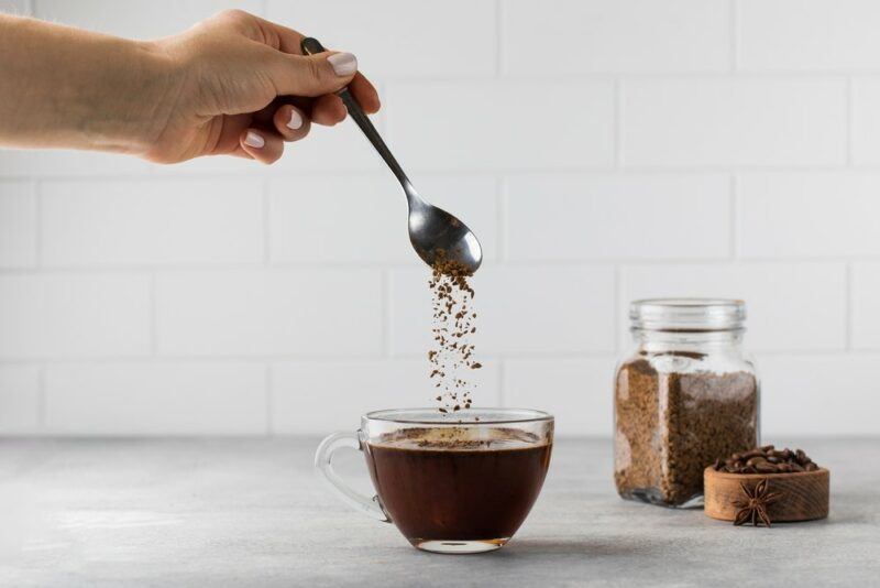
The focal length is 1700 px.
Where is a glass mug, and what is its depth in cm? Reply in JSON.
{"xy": [449, 472], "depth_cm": 86.9}
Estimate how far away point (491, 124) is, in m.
1.338
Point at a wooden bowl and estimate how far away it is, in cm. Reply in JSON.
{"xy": [788, 485], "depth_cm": 95.9}
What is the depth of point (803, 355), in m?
1.339
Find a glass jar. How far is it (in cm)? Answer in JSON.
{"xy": [682, 398], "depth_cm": 99.4}
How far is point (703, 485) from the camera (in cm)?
99.7
